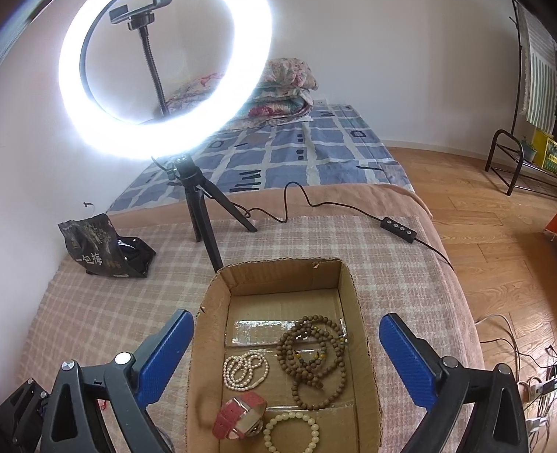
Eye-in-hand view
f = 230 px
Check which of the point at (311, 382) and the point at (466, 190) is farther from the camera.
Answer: The point at (466, 190).
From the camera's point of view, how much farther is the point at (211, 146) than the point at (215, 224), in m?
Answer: Close to 0.439m.
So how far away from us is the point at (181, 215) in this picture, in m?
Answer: Somewhere near 0.509m.
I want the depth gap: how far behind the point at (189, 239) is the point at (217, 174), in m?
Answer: 0.237m.
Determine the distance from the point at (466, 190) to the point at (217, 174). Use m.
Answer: Around 1.339m.
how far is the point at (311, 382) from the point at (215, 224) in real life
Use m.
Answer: 0.355m
